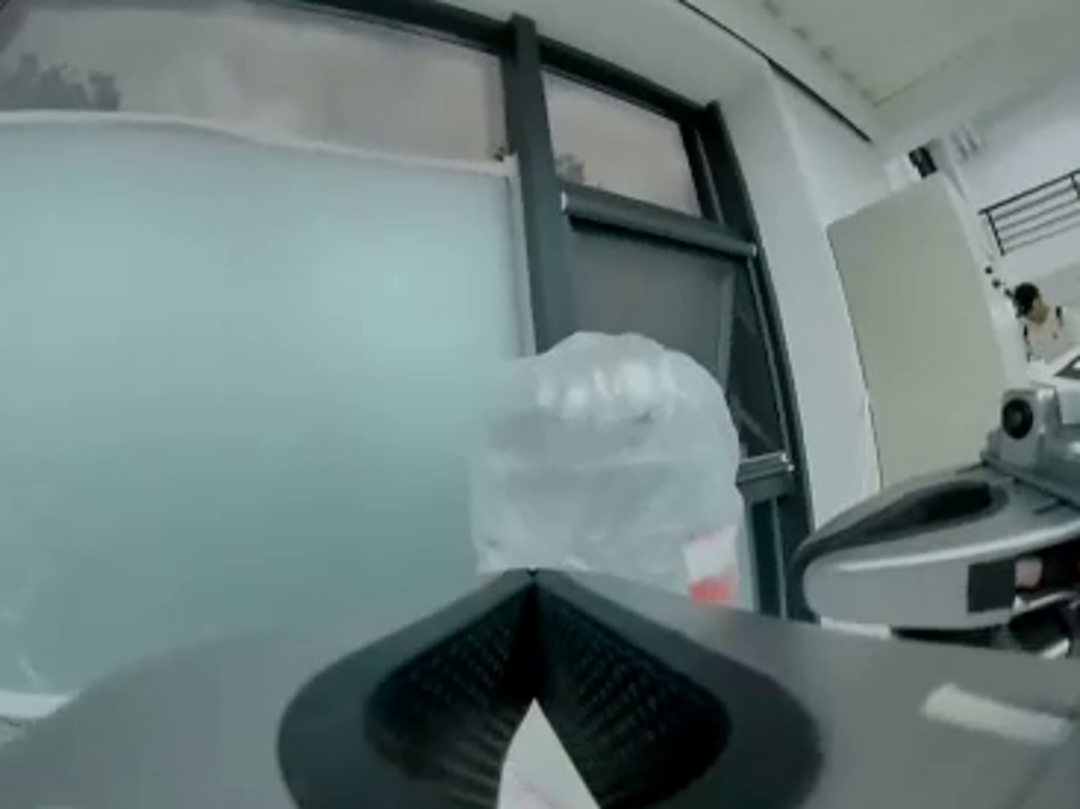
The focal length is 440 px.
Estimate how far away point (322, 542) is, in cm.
76.2
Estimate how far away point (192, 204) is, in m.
0.77
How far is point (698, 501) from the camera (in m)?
0.34
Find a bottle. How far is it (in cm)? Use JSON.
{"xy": [601, 466], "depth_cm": 33.0}
